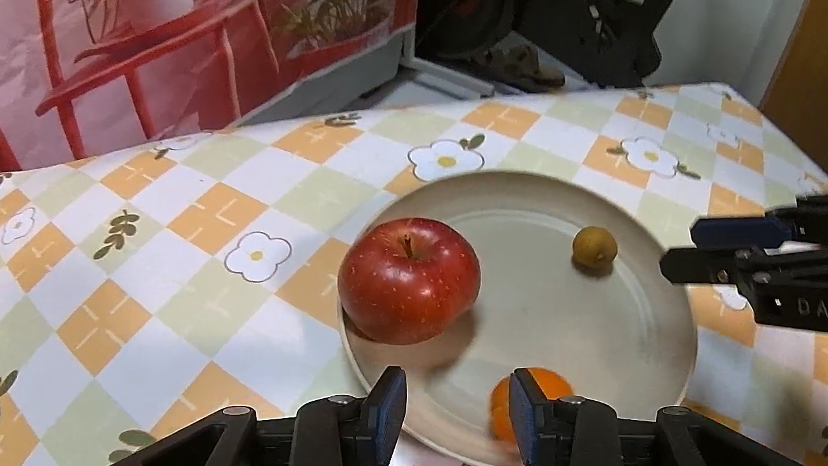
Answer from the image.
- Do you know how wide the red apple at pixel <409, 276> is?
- about 6.5cm
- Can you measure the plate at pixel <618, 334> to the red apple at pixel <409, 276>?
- about 13.4cm
